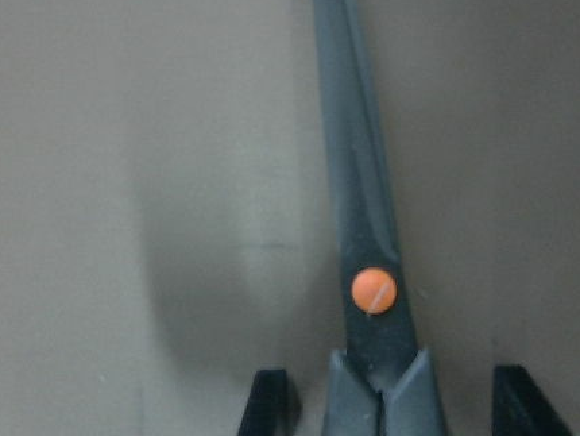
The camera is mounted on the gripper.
Relative to the camera, the surface at (209, 162) sits at a depth of 6.0 inches.
The surface at (244, 205) has a depth from the camera of 6.0 inches.
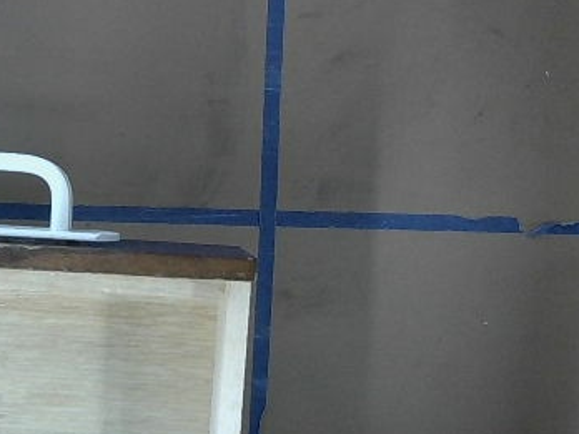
Relative to the camera, the surface at (202, 112) sits at a depth of 17.9 inches.
The surface at (318, 245) has a depth from the camera of 18.7 inches.
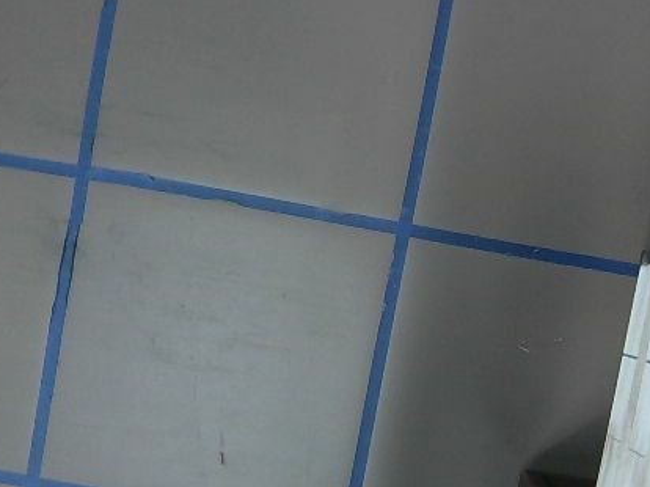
Relative to the camera, the surface at (606, 486) sits at a depth of 16.1 inches.
The surface at (88, 0) has a depth from the camera of 21.9 inches.
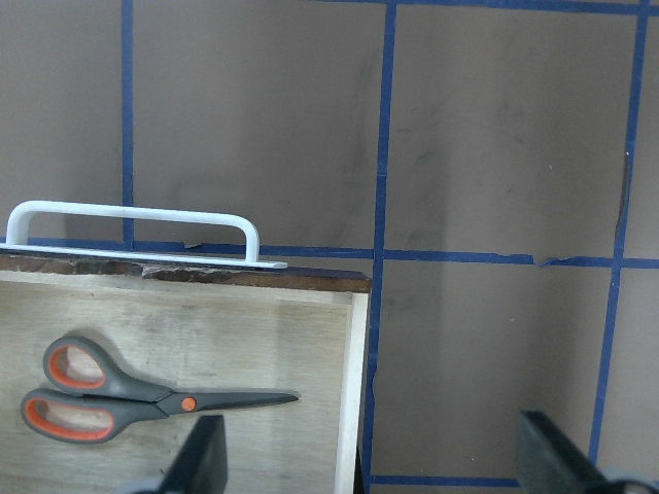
Relative to the camera, the surface at (372, 331) sits at a depth of 18.9 inches.
The surface at (632, 352) has a depth from the camera of 19.2 inches.
